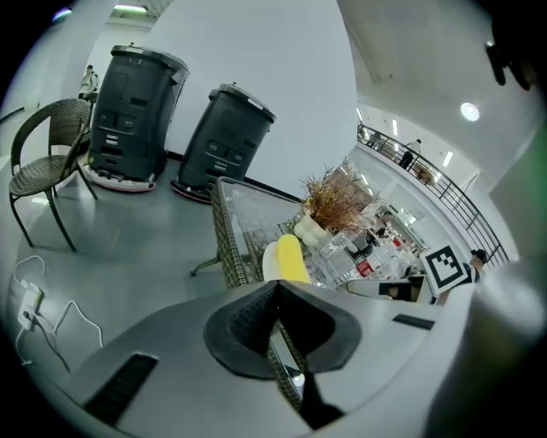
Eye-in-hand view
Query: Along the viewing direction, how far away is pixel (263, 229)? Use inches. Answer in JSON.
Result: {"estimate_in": 14.1}
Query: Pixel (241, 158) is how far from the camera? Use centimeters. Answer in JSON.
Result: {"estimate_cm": 107.6}
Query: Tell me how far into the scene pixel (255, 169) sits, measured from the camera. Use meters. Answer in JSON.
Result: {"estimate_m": 1.899}
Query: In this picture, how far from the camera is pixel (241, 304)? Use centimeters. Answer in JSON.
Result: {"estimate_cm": 6.5}
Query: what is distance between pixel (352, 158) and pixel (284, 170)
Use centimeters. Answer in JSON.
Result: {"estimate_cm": 396.9}
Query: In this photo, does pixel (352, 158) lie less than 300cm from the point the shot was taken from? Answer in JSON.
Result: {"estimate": false}
